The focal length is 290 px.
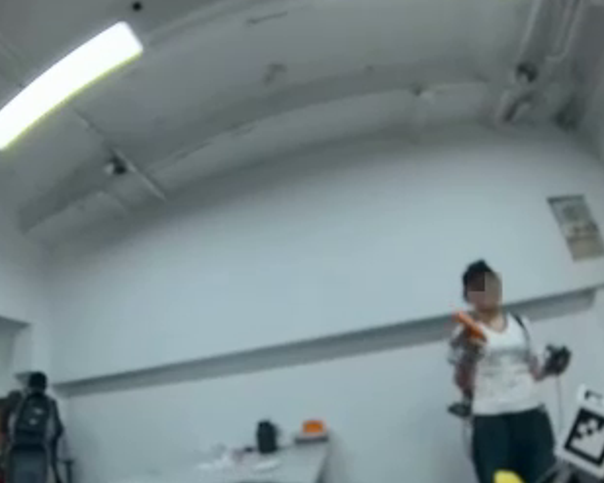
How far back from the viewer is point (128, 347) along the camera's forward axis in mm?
2160

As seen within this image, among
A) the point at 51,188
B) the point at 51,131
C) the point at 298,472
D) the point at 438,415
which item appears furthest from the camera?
the point at 51,188

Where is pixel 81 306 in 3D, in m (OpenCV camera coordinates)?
(-2.211, 0.523, 2.435)

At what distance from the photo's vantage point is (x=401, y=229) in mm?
2280

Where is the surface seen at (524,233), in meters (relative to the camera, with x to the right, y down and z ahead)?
(1.737, -0.159, 2.147)

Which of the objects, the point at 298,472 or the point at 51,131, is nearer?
the point at 298,472

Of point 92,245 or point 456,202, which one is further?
point 92,245

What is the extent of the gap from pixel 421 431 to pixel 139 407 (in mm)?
2291

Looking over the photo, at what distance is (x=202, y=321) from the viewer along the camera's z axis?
2166 millimetres

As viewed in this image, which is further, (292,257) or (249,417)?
(292,257)

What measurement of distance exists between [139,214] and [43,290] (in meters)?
1.447

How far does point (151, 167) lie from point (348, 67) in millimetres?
1789

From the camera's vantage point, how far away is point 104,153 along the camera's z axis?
2.408 metres

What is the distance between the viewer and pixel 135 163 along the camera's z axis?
2.416 metres

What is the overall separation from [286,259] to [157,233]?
129.3 centimetres

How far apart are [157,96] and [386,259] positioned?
2134 mm

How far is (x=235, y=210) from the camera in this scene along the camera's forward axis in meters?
2.584

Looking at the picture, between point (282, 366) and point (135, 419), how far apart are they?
1422 millimetres

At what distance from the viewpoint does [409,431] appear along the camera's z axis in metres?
1.692

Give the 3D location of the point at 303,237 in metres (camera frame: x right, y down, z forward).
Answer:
(0.016, -0.032, 2.363)

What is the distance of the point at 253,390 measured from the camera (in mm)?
1962

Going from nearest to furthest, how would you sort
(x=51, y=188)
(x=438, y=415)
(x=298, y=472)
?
(x=298, y=472) → (x=438, y=415) → (x=51, y=188)

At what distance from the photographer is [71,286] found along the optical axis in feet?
8.422
